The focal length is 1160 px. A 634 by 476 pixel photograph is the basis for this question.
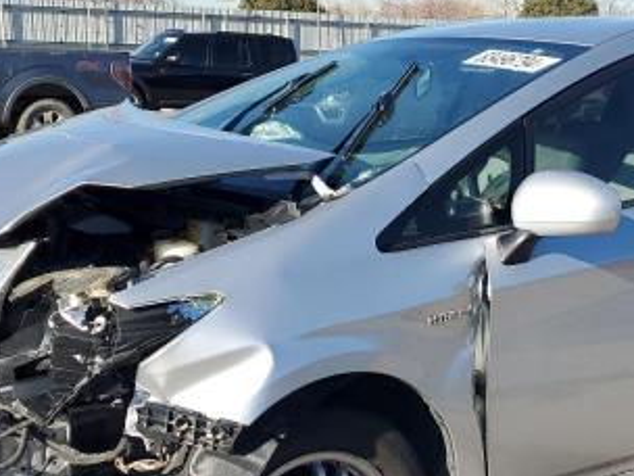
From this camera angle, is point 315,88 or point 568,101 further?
point 315,88

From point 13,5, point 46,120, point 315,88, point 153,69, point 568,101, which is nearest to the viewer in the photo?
point 568,101

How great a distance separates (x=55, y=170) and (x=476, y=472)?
153 centimetres

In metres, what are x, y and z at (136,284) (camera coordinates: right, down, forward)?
(-0.48, 0.13, 3.15)

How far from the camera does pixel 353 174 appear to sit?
3530 millimetres

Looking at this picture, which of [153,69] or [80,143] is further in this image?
[153,69]

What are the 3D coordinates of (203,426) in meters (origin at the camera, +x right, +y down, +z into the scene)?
(-0.29, 0.48, 2.94)

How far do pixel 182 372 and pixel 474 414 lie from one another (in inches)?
33.9

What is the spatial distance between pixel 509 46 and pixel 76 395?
6.20 ft

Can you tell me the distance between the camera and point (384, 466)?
3.19 meters

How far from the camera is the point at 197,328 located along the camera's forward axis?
3016 millimetres

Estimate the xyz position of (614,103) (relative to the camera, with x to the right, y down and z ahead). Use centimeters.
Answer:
(97, -44, 372)

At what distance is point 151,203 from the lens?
384 centimetres

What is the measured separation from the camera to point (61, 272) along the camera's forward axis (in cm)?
355

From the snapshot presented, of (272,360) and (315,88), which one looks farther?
(315,88)

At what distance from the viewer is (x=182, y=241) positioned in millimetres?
3647

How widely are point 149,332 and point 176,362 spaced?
124 mm

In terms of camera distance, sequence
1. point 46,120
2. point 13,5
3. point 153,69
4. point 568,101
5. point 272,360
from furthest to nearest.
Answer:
point 13,5, point 153,69, point 46,120, point 568,101, point 272,360

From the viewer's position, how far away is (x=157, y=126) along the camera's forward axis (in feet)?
13.7

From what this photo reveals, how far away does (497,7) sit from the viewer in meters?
63.3

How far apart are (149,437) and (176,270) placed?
1.48 ft

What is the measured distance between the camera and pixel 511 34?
13.5 feet

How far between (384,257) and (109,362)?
2.57ft
